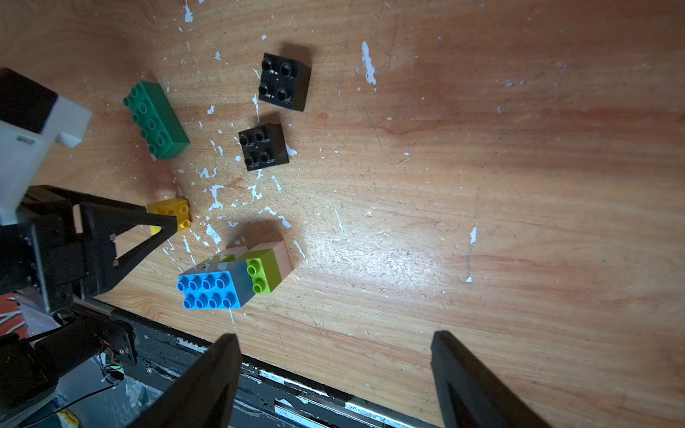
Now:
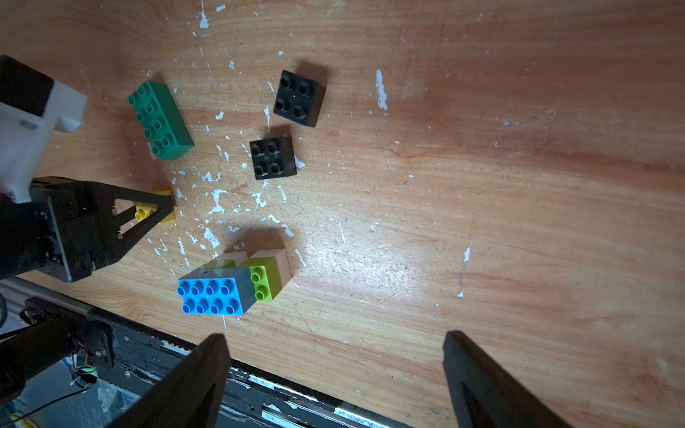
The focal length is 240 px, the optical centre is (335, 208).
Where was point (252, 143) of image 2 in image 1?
[240, 134]
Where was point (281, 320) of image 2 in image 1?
[285, 314]
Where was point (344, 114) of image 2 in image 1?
[331, 94]
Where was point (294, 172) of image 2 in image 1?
[287, 161]
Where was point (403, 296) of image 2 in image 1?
[407, 283]
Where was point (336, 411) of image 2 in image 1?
[347, 406]
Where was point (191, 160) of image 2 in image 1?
[187, 157]
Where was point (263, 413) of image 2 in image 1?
[276, 408]
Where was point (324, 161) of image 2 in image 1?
[315, 146]
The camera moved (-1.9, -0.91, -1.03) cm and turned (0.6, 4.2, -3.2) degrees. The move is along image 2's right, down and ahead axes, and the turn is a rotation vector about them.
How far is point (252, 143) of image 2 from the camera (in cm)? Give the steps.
Same point in image 1: (240, 134)
Lens distortion: small
Corrected for the turn = (240, 134) rotated by (-0.6, -4.2, 3.2) degrees = (224, 129)
Parallax in x = 224 - 252 = -28 px
Pixels from centre = 224 - 335 = -111 px
Depth = (focal length × move right - pixels from centre × move ahead) / parallax = (240 × (-1.9) - (-111) × (-1.03)) / (-28) = (-456 - 114.33) / (-28) = -570.33 / (-28) = 20.4 cm
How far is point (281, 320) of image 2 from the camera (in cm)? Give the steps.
Same point in image 1: (285, 314)
Lens distortion: small, but non-square pixels can throw off triangulation
Estimated depth ≈ 26.5 cm
